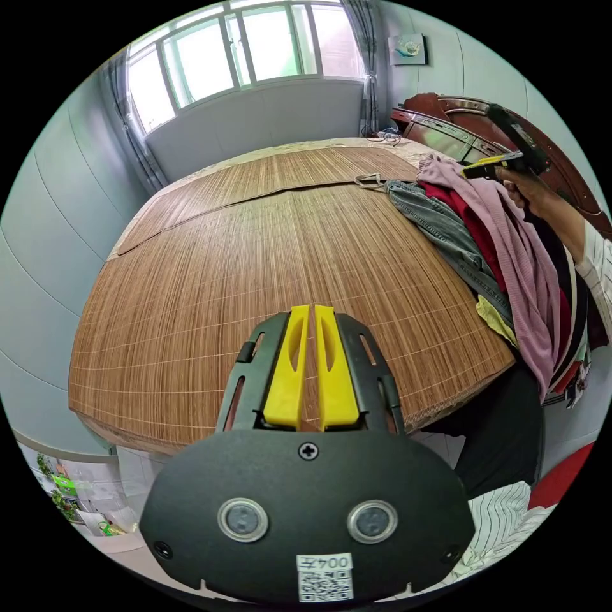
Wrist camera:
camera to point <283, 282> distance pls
0.518 m
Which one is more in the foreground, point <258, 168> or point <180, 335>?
Point <180, 335>
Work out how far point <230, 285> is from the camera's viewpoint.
0.532 m
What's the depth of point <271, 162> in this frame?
1.081 m
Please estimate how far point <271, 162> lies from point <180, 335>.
1.362 m
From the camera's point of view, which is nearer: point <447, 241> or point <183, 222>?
Point <447, 241>
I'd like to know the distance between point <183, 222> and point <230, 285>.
0.673 m
